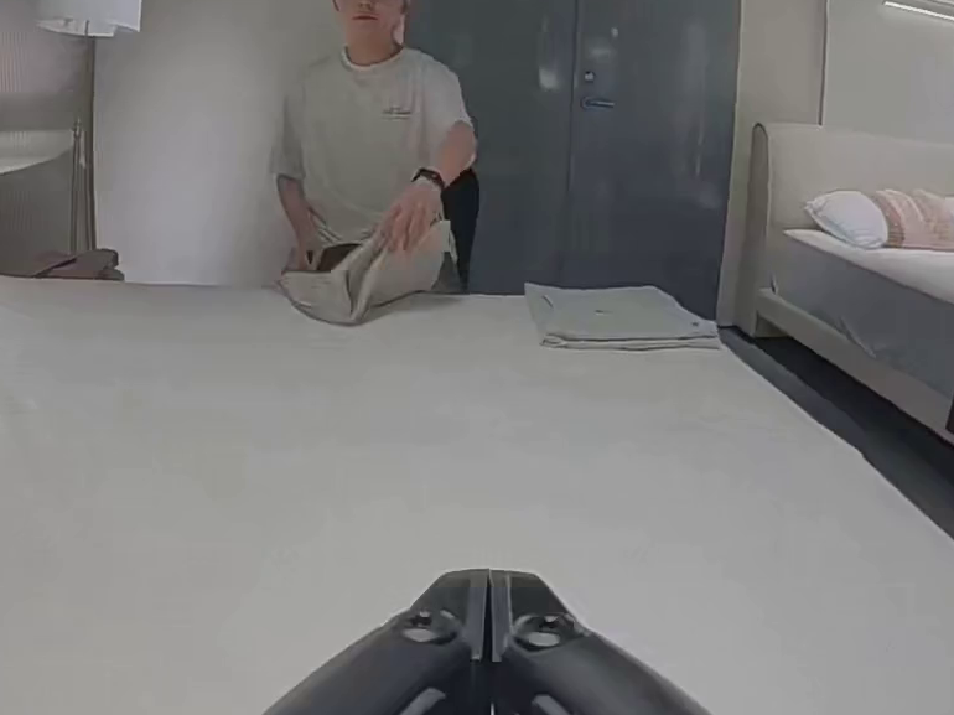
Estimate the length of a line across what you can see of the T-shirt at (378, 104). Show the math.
Actual size ≈ 40.9 cm
Endpoints: (304, 189), (424, 53)
Apparent size = √((424 − 304)² + (189 − 53)²) = 181 px
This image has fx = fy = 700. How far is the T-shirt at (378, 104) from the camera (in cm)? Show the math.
Depth = focal length × actual size ÷ apparent size = 700 × 40.9 ÷ 181 = 158.2 cm
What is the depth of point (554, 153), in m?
2.903
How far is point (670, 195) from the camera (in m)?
2.996
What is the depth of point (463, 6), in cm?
273.5
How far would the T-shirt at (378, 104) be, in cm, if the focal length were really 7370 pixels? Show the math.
Depth = focal length × actual size ÷ apparent size = 7370 × 40.9 ÷ 181 = 1665.4 cm
